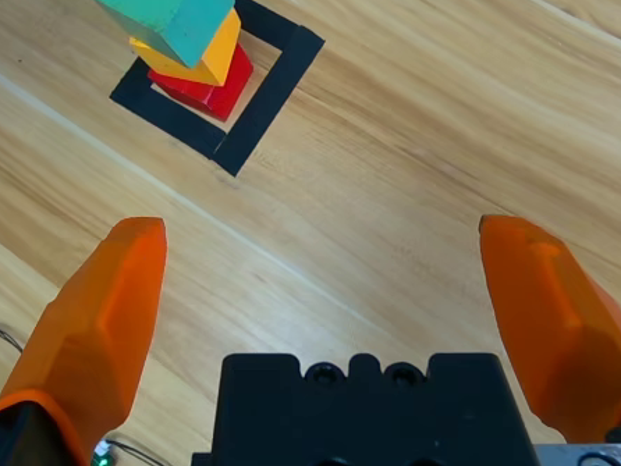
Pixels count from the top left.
Question: is the spot at pixel (x=323, y=78) nearer to camera compared to the spot at pixel (x=305, y=411)
Answer: No.

Question: How far off is the spot at pixel (x=21, y=81) from whoever took this picture?
Answer: Around 14.1 in.

Question: More than 7.6 in between the camera and the spot at pixel (x=404, y=295)?
Answer: Yes.

Question: Looking from the camera, how much further away is the spot at pixel (x=107, y=110) than the spot at pixel (x=418, y=459)?
Answer: Around 10.9 in.

Question: If I drew a straight line from the spot at pixel (x=404, y=295) to the spot at pixel (x=305, y=411), how long would it be?
Answer: Around 9.8 in.

Question: What's the z-distance of the spot at pixel (x=35, y=312) from the camera?
Answer: Around 13.5 in.

Question: Please estimate how far the spot at pixel (x=35, y=312) lies from the spot at pixel (x=418, y=459).
Answer: Around 13.1 in.

